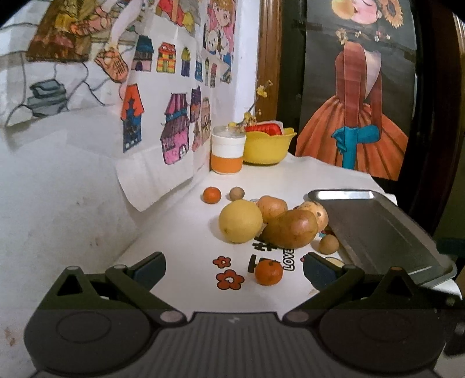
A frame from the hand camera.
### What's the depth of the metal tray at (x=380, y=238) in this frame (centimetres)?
That's 30.2 centimetres.

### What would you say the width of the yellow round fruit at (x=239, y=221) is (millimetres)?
Approximately 56 millimetres.

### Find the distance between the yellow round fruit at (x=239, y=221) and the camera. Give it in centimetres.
The depth is 26.3 centimetres.

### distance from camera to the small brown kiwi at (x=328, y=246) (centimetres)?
It's about 26.4 centimetres away.

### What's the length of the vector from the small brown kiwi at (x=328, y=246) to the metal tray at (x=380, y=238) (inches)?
~5.0 inches

